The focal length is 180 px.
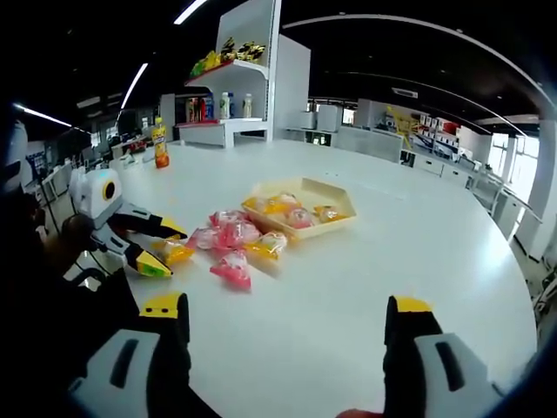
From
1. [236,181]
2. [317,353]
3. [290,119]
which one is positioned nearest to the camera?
[317,353]

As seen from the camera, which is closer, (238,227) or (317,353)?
(317,353)

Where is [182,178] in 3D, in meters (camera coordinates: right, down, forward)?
(-0.330, -0.097, 0.511)

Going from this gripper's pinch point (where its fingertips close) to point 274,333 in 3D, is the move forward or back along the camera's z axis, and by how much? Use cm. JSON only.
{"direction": "forward", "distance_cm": 2.0}

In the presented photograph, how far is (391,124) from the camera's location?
5.262 metres

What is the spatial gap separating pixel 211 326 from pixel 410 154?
2590 mm

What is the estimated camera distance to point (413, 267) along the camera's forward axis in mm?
221

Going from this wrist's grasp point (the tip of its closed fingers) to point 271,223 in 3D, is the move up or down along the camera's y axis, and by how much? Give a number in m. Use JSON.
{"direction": "up", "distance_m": 0.035}

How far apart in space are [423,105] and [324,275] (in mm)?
6947

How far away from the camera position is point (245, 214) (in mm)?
311

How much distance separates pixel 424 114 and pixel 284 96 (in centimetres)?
567.5

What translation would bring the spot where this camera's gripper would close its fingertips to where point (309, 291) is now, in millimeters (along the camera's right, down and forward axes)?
(15, 39, 69)

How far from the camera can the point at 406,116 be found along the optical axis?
500.6cm

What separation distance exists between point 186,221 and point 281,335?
262 mm

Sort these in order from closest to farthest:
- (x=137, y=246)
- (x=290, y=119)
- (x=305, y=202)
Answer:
(x=137, y=246) → (x=305, y=202) → (x=290, y=119)

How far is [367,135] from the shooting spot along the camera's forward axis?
1017 mm

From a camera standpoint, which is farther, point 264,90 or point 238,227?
point 264,90

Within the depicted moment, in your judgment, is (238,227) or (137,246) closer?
(137,246)

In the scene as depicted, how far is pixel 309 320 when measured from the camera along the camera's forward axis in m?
0.162

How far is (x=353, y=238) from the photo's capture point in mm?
289

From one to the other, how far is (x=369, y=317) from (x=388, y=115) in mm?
7040

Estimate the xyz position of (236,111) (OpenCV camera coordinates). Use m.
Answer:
(-0.358, -0.698, 1.146)

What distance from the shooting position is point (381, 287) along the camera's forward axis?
0.641 ft

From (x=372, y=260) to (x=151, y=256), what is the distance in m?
0.297

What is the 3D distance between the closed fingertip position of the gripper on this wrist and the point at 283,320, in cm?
6.8

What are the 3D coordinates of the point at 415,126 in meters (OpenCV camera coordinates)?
(4.763, -3.057, 5.022)

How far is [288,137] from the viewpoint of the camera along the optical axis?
296.9 centimetres
